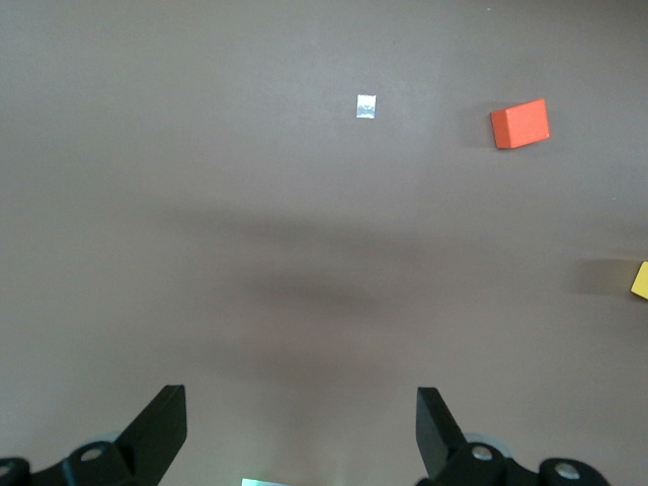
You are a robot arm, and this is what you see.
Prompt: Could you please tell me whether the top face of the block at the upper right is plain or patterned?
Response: Plain

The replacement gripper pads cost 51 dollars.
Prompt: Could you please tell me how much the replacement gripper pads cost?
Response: 51 dollars

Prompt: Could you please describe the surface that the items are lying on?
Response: It is a smooth, plain grey surface with some soft shadows on it.

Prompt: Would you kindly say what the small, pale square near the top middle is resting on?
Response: The small, pale square is resting on the grey surface.

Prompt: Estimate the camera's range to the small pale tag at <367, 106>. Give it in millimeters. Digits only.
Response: 527

